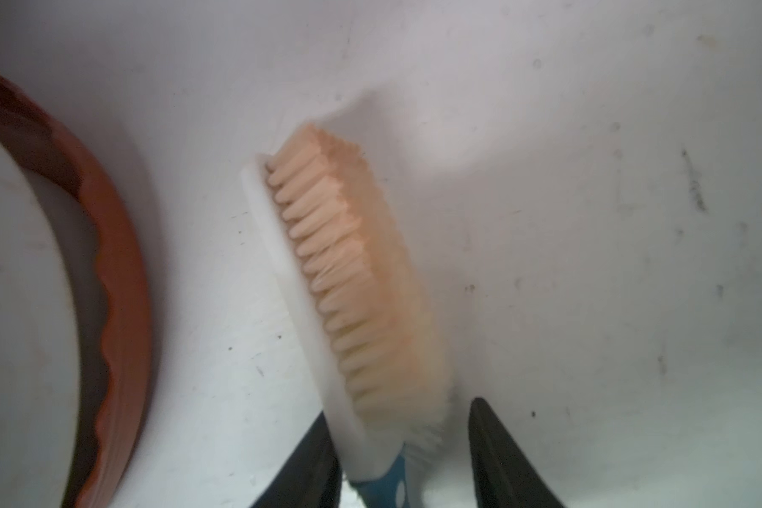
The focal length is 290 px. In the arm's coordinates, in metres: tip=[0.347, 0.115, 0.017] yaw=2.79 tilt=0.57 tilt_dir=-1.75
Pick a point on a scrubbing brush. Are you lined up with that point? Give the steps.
Scrubbing brush: at (334, 282)
Spot straight below the gripper: (409, 402)
Gap right in the image ≈ -0.019 m
Gap up in the image ≈ 0.041 m
Image right, in the arm's axes = (cos(yaw), sin(yaw)) = (cos(2.79), sin(2.79)) = (-0.939, 0.344)
Image up, in the arm's axes = (-sin(yaw), cos(yaw)) = (-0.344, -0.939)
Move = gap right × image right + gap up × image up = -0.019 × (-0.939, 0.344) + 0.041 × (-0.344, -0.939) = (0.004, -0.045) m
Target = tip + move = (0.347, 0.115) + (0.004, -0.045) = (0.351, 0.070) m
Length of the move = √(0.004² + (-0.045)²) = 0.045 m
Lined up (within 0.02 m)? 0.045 ≥ 0.02, so no
